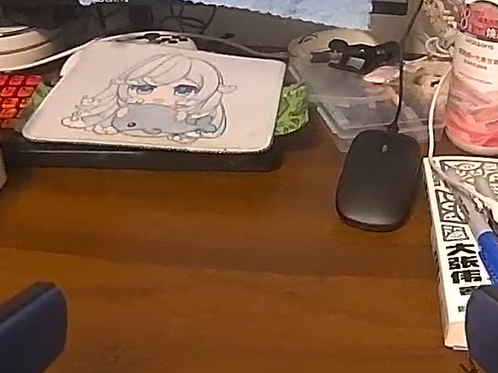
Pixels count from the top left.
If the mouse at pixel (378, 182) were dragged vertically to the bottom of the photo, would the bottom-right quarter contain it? yes
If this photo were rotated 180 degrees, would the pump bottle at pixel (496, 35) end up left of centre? yes
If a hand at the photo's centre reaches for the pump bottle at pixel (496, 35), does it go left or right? right
